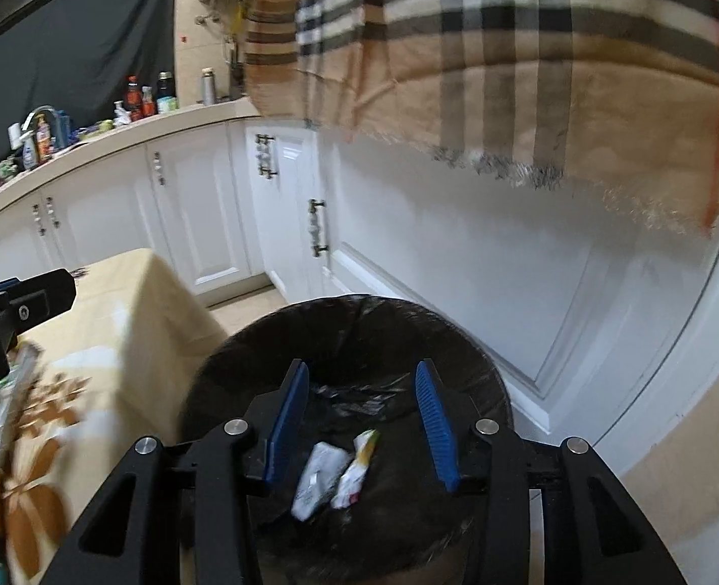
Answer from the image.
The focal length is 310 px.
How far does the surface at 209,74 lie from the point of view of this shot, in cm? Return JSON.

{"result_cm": 104.5}

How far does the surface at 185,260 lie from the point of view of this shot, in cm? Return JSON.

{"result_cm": 103.8}

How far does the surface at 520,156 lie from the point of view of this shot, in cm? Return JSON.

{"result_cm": 17.3}

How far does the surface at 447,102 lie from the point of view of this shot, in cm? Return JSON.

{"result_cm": 19.5}

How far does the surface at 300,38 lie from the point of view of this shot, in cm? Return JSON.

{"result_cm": 32.6}

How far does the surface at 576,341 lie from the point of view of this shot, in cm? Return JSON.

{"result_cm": 22.1}

